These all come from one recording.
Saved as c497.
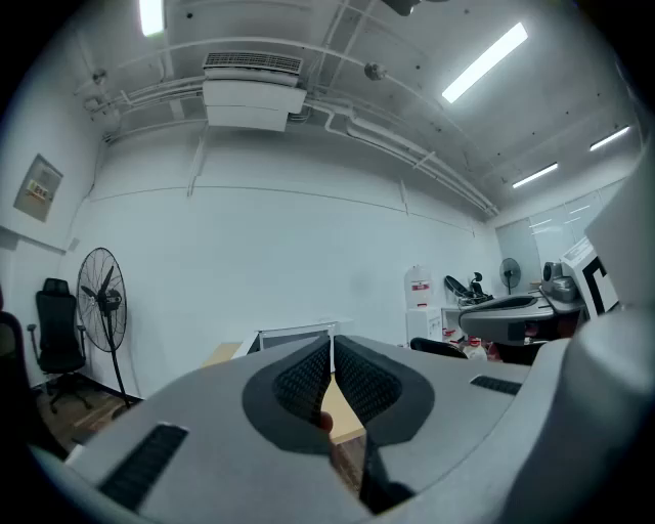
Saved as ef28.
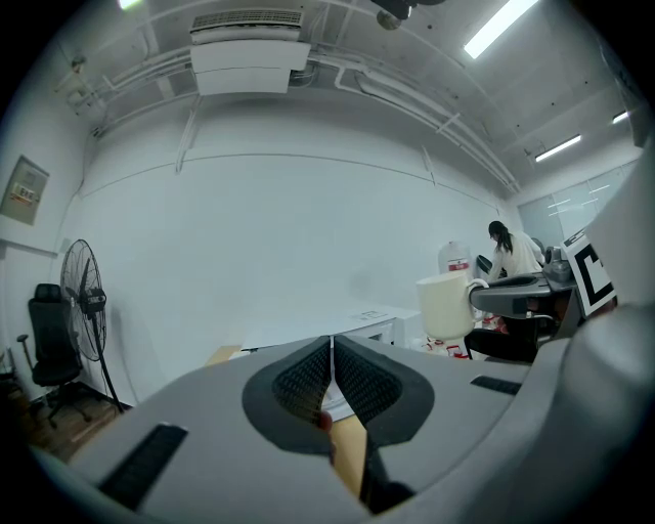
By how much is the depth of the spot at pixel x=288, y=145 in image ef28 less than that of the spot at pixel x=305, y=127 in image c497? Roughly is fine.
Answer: 0.6 m
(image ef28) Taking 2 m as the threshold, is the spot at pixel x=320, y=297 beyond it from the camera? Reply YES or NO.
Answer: NO
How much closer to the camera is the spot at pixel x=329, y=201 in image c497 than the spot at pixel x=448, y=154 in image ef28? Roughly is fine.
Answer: 0.3 m
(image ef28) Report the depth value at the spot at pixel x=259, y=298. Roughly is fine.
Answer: 0.9 m
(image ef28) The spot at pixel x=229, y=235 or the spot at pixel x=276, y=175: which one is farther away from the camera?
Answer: The spot at pixel x=276, y=175
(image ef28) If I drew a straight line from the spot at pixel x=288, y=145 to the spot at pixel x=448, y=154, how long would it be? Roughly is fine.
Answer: 2.6 m
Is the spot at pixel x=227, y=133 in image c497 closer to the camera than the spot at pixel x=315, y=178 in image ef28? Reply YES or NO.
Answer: NO
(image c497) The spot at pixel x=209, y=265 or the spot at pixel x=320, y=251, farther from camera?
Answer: The spot at pixel x=320, y=251
